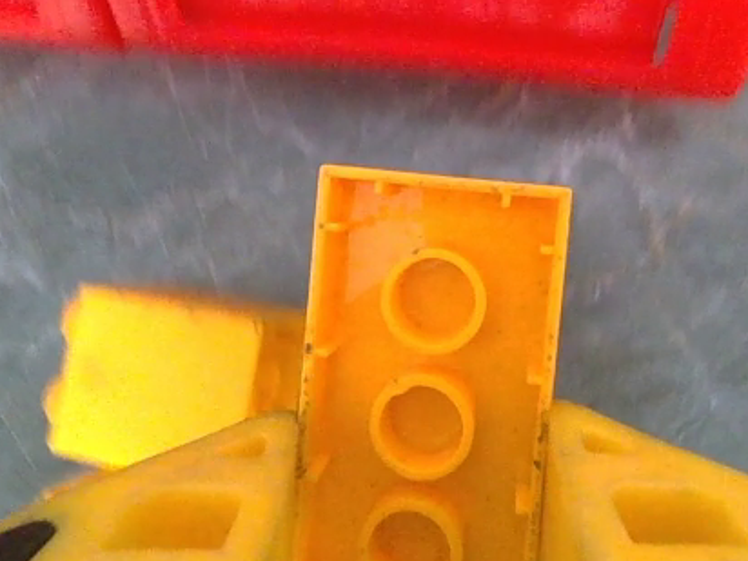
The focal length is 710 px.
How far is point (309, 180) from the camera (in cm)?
16.6
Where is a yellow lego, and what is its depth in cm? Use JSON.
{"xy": [436, 289], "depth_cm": 9.0}
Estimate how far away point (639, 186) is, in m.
0.154
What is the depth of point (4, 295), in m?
0.175
